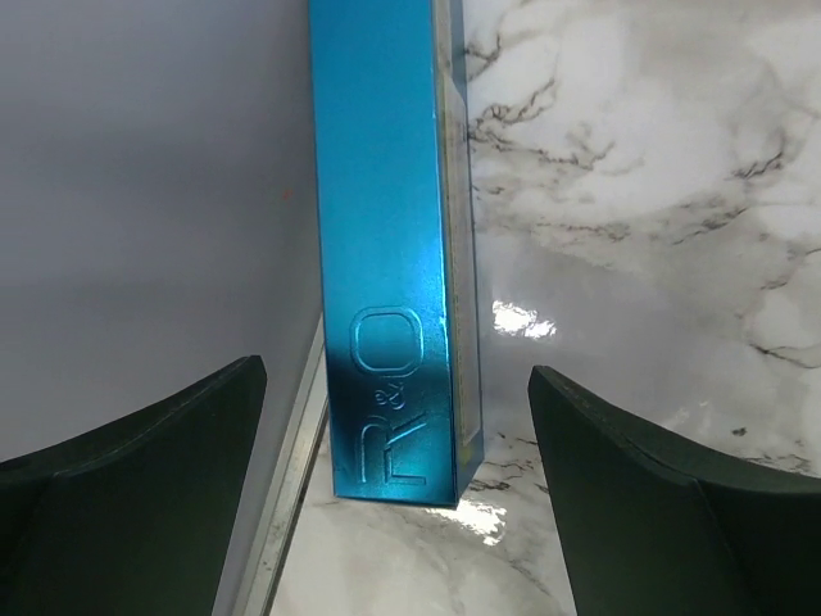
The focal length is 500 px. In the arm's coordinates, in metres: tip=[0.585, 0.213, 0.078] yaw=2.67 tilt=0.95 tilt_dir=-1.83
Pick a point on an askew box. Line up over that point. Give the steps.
Askew box: at (389, 57)
Going straight down, the gripper lands at: (393, 377)
Error right in the picture ≈ 0.000 m
Error up in the picture ≈ 0.097 m
Picture right, in the arm's axes = (cos(yaw), sin(yaw)) = (cos(2.67), sin(2.67)) = (-0.891, 0.454)
Picture up, in the arm's axes = (-sin(yaw), cos(yaw)) = (-0.454, -0.891)
Move = error right · picture right + error up · picture up = 0.000 · (-0.891, 0.454) + 0.097 · (-0.454, -0.891) = (-0.044, -0.086) m
New position = tip + move = (0.585, 0.213) + (-0.044, -0.086) = (0.541, 0.127) m
Length of the move = √((-0.044)² + (-0.086)²) = 0.097 m
Already lined up (within 0.02 m)? 0.097 ≥ 0.02, so no
